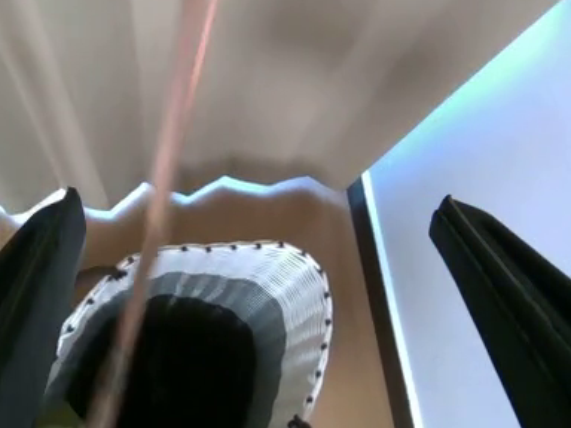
range to the point at <280, 165>: 1084 millimeters
measured depth of the point at <158, 51>: 636 millimeters
camera-to-point at <170, 121> distance: 810 millimeters
more remote of the point at <369, 321> and the point at <461, 415>: the point at <369, 321>
distance from camera to the point at <284, 150>: 1037 millimeters
sensor-to-point at <92, 180> distance: 914 millimeters
Euclidean the point at <170, 121>–the point at <92, 180>: 228 millimeters
